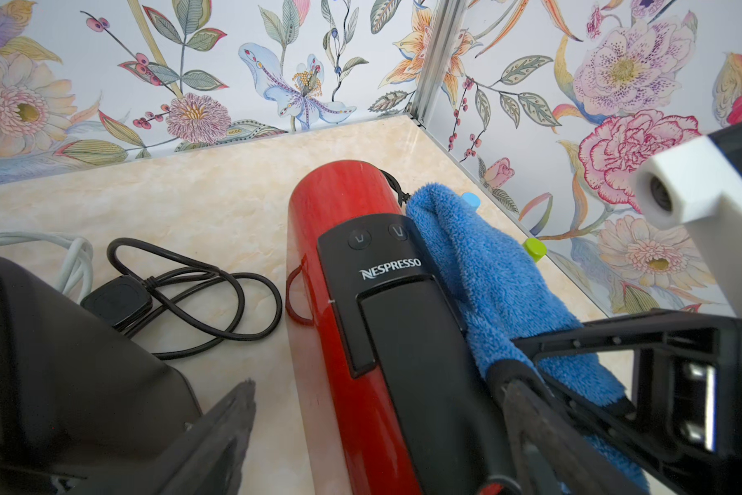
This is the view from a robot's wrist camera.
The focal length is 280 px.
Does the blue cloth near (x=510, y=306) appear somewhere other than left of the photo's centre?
yes
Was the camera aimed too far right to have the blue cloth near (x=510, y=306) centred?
no
